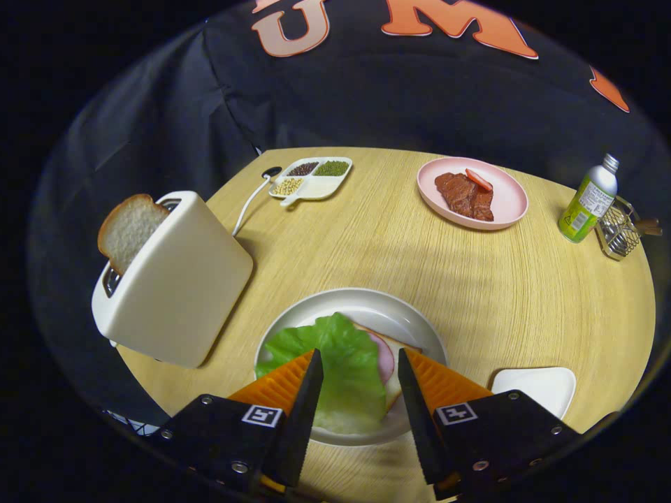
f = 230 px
> What distance separates the white plate located at x=396, y=314 from the camera in inches?
9.0 inches, roughly.
> Measure how far the toaster located at x=176, y=279 and the white plate located at x=396, y=314 are from each other. [inches]
That's roughly 9.4 inches.
> Need depth of point x=436, y=296 from the camera. [inches]
It's 9.7 inches away.
